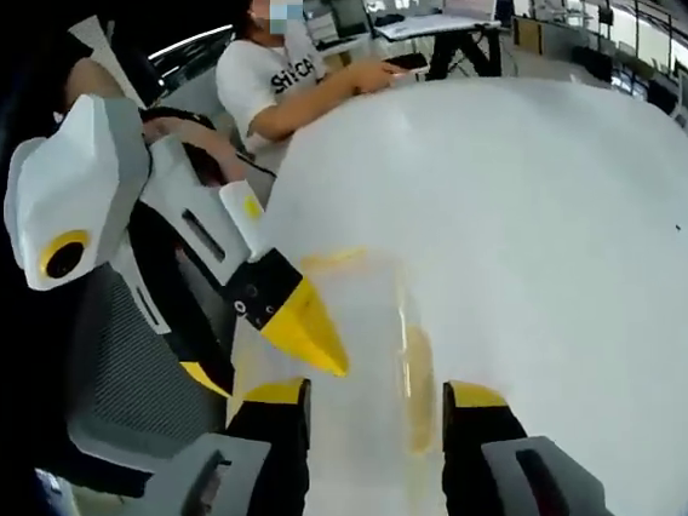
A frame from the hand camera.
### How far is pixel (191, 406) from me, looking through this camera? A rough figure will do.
8 inches.

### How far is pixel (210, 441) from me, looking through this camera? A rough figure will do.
2 inches.

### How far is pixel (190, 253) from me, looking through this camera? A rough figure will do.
4 inches.

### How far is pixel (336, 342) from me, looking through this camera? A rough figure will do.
4 inches.

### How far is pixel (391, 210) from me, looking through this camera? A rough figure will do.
11 inches.

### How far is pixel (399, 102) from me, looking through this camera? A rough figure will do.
17 inches.

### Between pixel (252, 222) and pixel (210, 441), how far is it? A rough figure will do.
3 inches.

